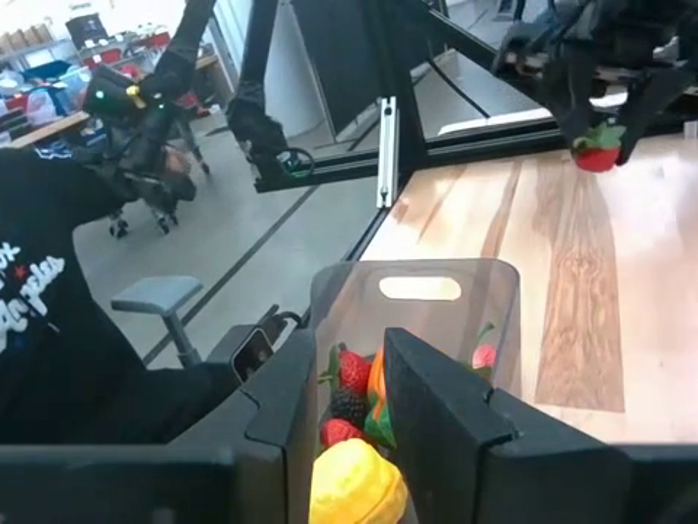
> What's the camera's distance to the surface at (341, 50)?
Looks like 368.8 cm.
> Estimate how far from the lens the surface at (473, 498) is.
The depth is 6.5 cm.
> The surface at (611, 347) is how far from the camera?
Its depth is about 31.7 cm.
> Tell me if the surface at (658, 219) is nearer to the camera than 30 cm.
No.
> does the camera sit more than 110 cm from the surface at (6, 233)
No.
